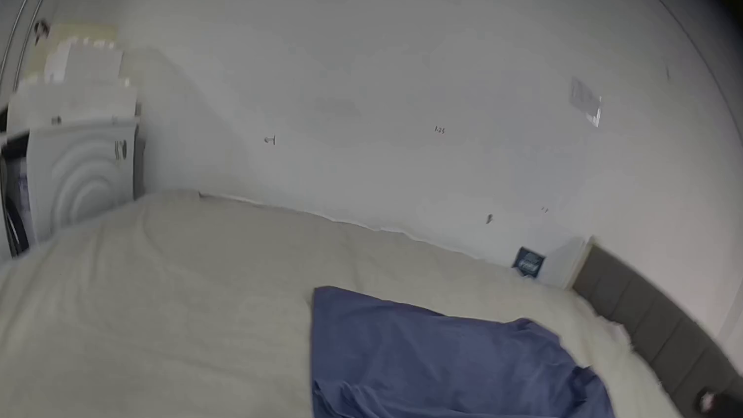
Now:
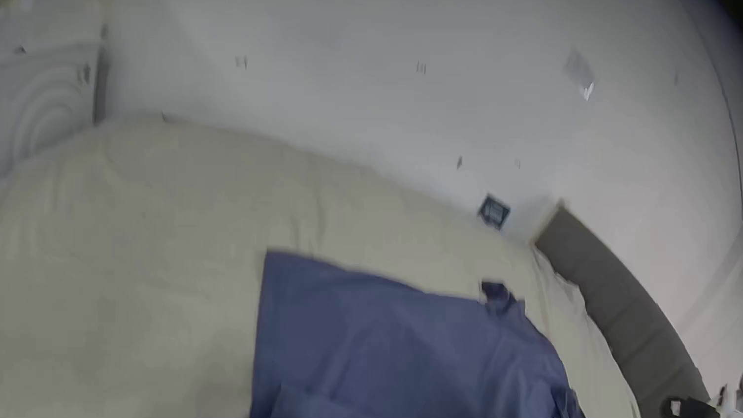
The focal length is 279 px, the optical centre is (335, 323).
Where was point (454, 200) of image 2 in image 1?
[488, 257]
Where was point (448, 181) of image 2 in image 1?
[481, 239]
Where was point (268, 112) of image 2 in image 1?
[300, 186]
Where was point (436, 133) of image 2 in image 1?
[463, 191]
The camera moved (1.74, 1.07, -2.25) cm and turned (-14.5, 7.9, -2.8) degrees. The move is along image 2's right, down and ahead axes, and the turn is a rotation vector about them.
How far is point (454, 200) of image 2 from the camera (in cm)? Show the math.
In image 1: (488, 257)
Lens distortion: too large to triangulate
Depth ≈ 115.8 cm
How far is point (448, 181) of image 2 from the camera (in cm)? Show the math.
In image 1: (481, 239)
Lens distortion: too large to triangulate
Depth ≈ 109.3 cm
